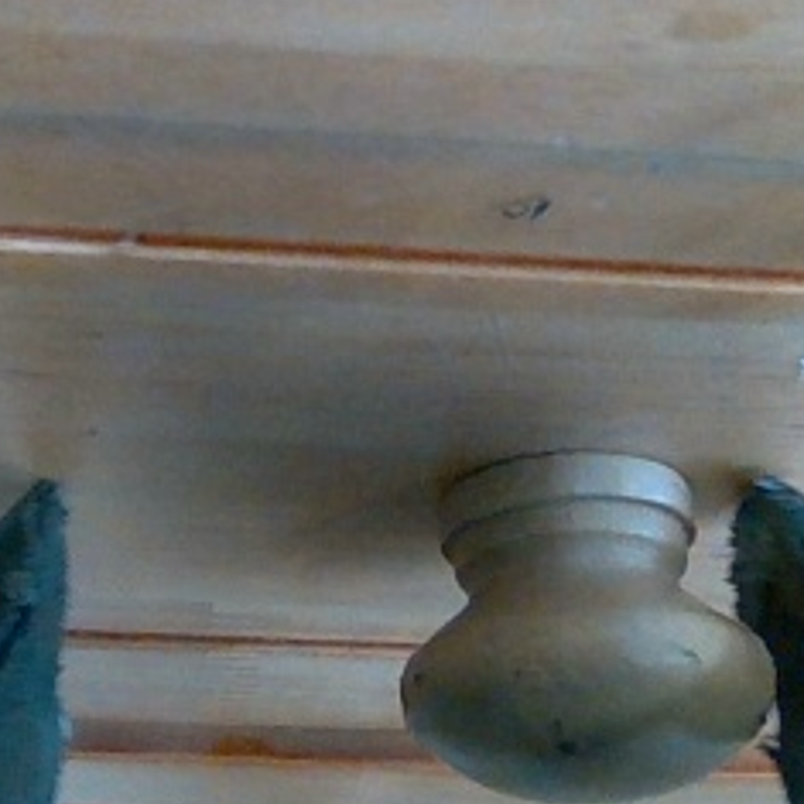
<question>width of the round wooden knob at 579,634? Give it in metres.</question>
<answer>I'd say 0.021 meters.</answer>
